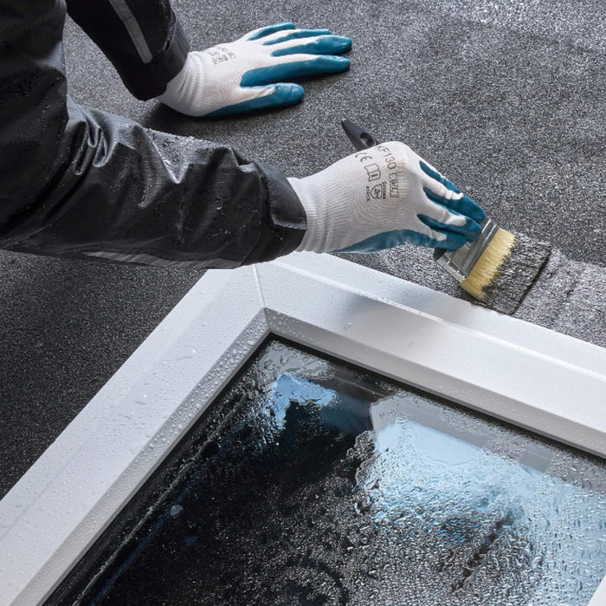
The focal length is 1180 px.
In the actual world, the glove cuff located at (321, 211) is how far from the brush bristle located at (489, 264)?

18.2 cm.

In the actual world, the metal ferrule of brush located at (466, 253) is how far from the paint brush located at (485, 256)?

1.9 cm.

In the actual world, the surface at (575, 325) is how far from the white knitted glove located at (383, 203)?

22.3 cm.

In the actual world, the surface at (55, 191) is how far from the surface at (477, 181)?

49.8 cm.

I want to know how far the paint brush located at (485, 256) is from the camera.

114.4 cm.

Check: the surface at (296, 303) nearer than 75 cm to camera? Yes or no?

No.

